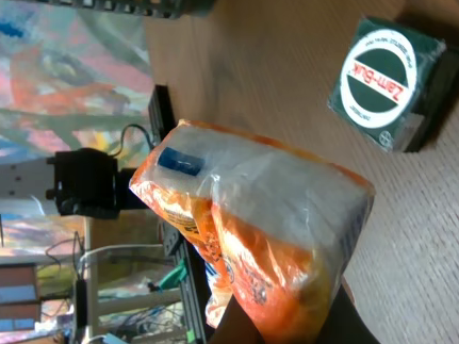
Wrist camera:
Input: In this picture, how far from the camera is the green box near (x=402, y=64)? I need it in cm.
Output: Roughly 18.7 cm from the viewpoint.
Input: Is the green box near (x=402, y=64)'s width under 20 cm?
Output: Yes.
